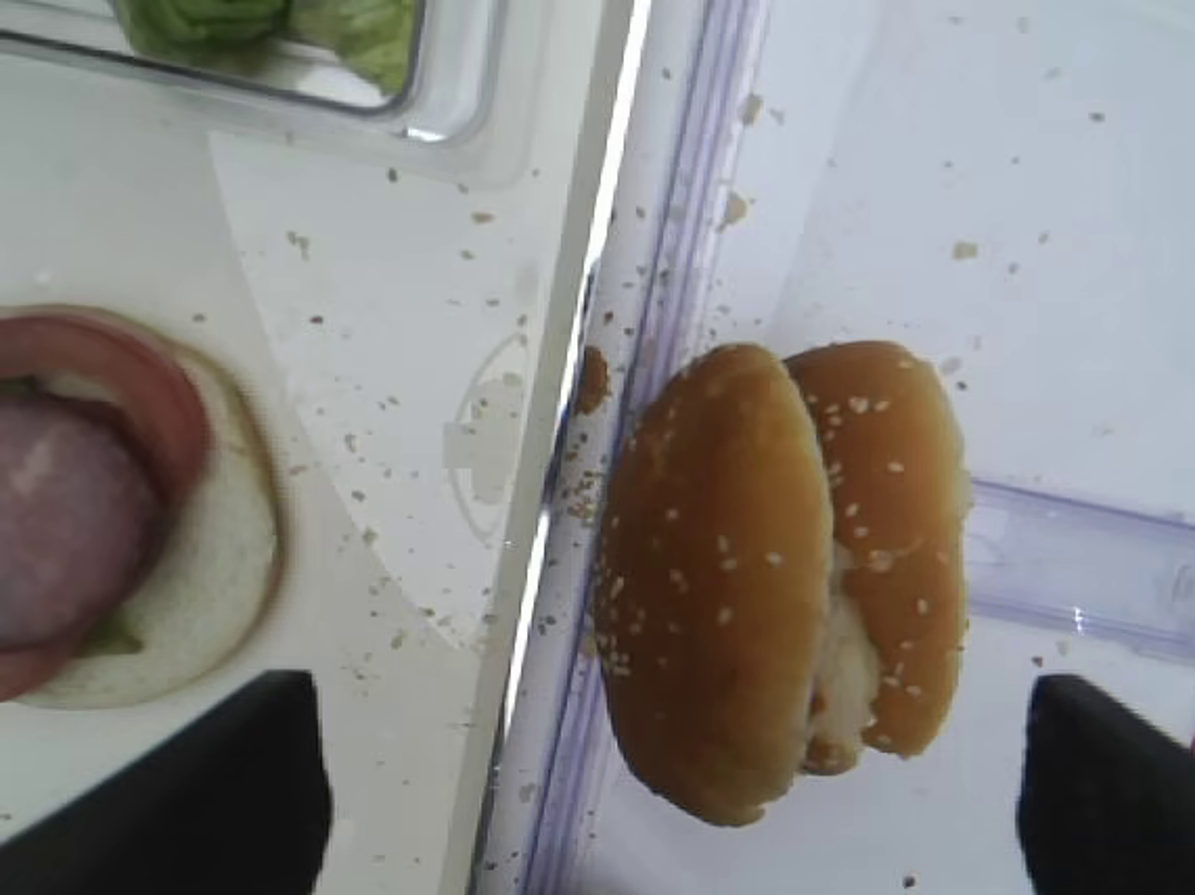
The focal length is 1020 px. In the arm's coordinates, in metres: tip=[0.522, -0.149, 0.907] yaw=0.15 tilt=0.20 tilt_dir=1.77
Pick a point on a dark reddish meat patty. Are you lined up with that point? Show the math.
Dark reddish meat patty: pixel (80, 511)
Where the gripper would land: (674, 620)
Gap right in the image ≈ -0.122 m
Gap up in the image ≈ 0.006 m
Image right, in the arm's axes = (cos(yaw), sin(yaw)) = (cos(0.15), sin(0.15)) = (0.989, 0.149)
Image up, in the arm's axes = (-sin(yaw), cos(yaw)) = (-0.149, 0.989)
Move = gap right × image right + gap up × image up = -0.122 × (0.989, 0.149) + 0.006 × (-0.149, 0.989) = (-0.122, -0.012) m
Target = tip + move = (0.522, -0.149) + (-0.122, -0.012) = (0.400, -0.161) m
Distance to move = √((-0.122)² + (-0.012)²) = 0.123 m
Lined up (within 0.02 m)? 0.123 ≥ 0.02, so no
